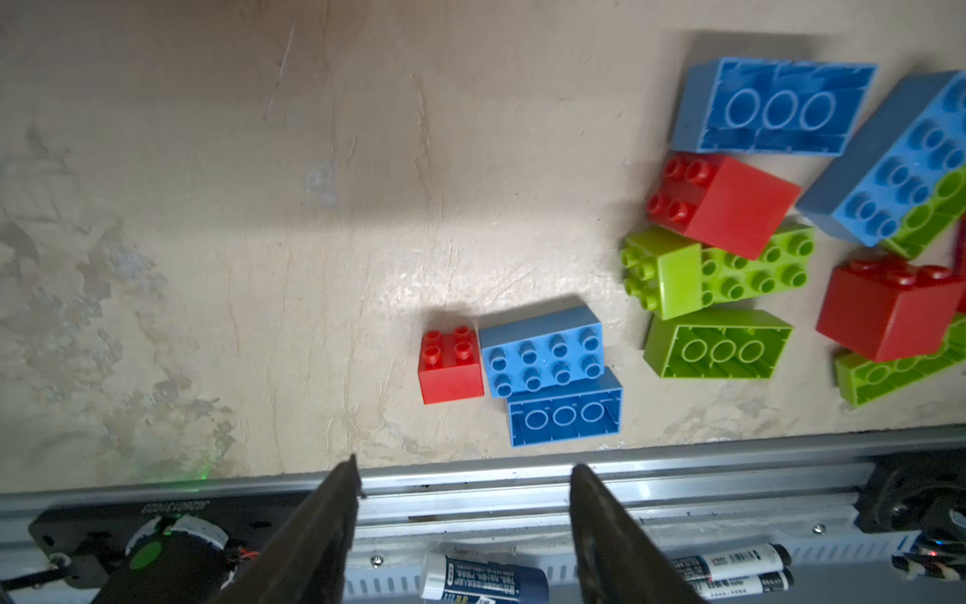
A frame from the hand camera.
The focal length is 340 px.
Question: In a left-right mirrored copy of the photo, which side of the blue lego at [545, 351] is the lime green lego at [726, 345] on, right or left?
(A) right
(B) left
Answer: (B)

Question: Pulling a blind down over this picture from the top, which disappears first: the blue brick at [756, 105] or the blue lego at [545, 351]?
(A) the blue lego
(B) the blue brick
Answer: (B)

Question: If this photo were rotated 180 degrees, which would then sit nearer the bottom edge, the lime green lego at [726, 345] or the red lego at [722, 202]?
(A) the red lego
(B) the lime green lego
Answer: (A)

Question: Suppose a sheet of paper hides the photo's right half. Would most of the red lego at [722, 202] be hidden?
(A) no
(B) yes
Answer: (B)

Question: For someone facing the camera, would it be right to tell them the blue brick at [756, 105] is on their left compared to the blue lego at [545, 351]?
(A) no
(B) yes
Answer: (B)

